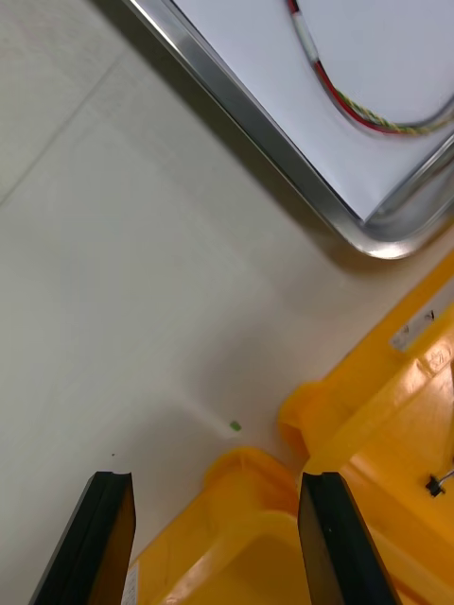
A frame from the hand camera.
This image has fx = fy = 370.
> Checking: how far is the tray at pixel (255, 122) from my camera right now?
around 0.181 metres
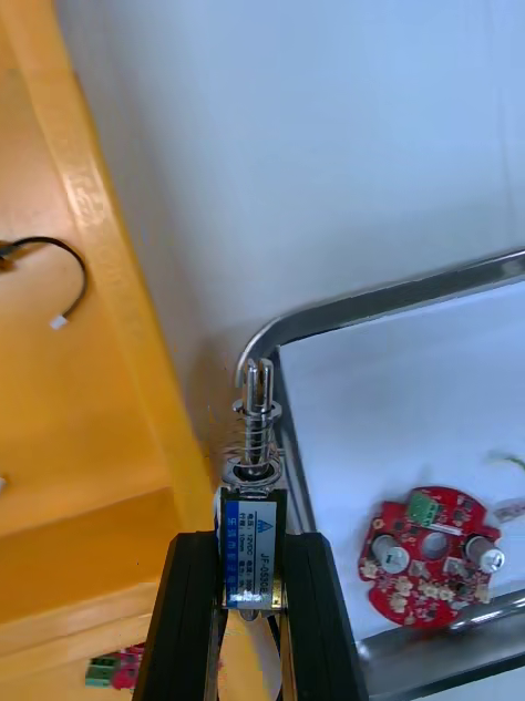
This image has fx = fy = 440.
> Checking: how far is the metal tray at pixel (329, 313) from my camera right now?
around 0.209 metres
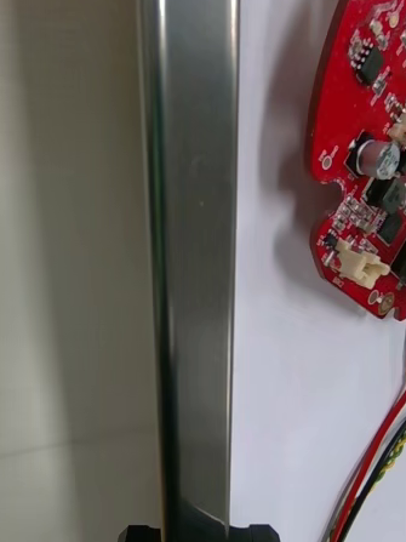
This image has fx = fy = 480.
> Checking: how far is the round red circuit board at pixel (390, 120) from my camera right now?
around 0.120 metres
